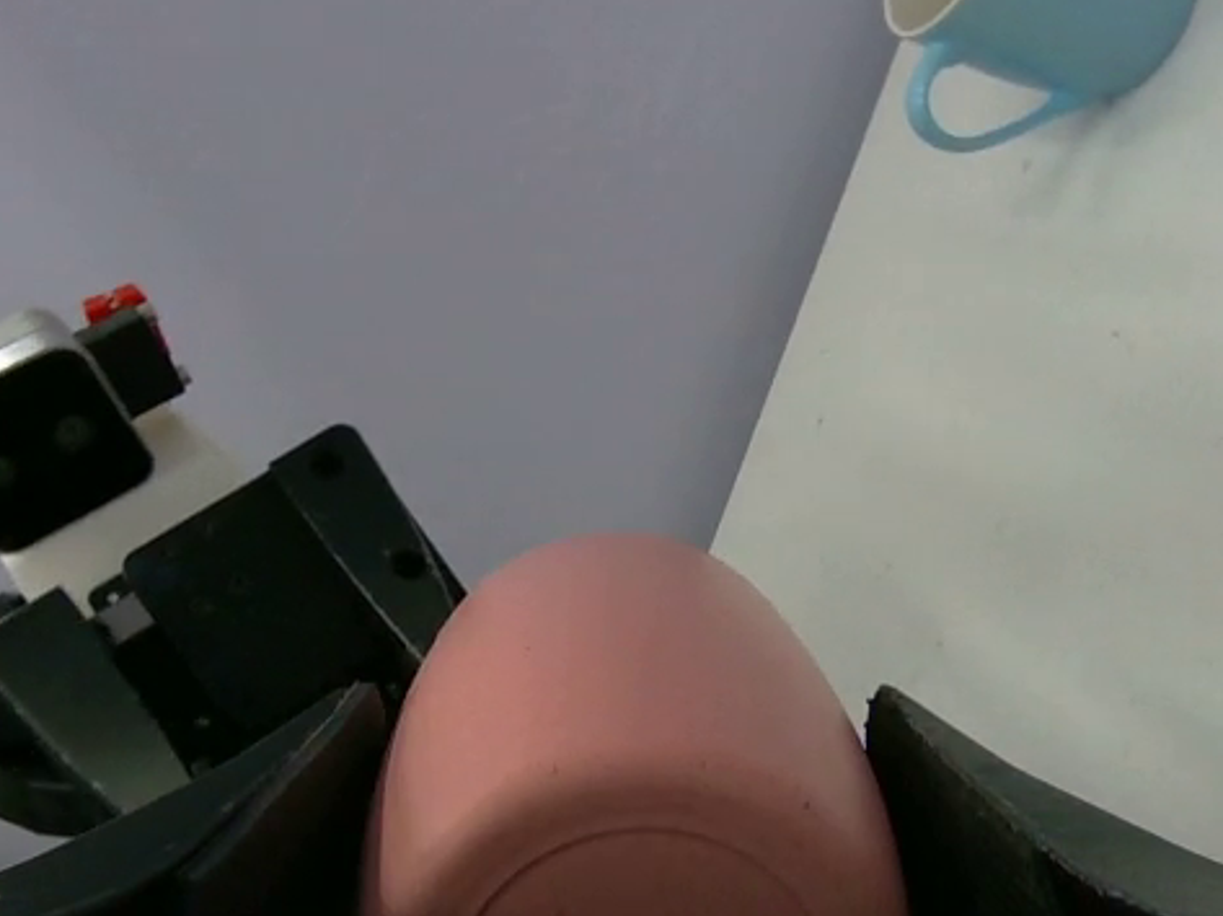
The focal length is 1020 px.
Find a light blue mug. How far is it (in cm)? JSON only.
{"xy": [1069, 11], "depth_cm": 39.4}
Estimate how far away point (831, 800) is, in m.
0.10
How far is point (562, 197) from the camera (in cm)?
65.4
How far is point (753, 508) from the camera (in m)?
0.68
